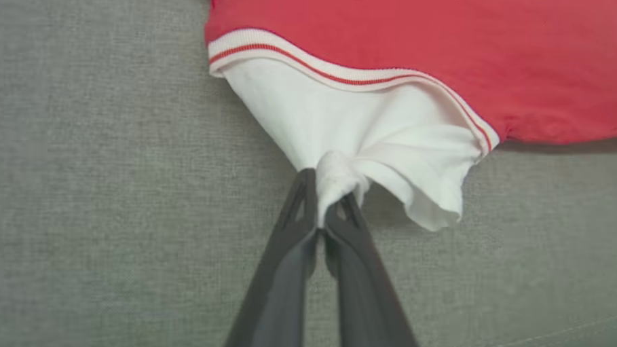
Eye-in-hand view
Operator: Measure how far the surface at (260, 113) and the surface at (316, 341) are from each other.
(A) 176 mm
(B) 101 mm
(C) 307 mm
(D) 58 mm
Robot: B
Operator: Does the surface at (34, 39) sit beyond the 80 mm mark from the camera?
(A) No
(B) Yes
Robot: B
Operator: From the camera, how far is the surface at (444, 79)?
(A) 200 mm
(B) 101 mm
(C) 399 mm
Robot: A
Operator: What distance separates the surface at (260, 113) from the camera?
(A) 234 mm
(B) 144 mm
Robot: B
